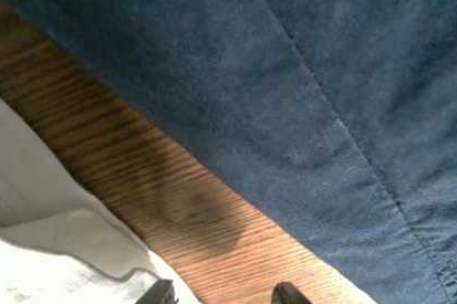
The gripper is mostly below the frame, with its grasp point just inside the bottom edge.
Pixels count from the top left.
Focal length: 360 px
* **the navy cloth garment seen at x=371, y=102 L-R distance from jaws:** 1.1 in right.
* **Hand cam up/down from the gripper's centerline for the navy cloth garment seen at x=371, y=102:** Up.
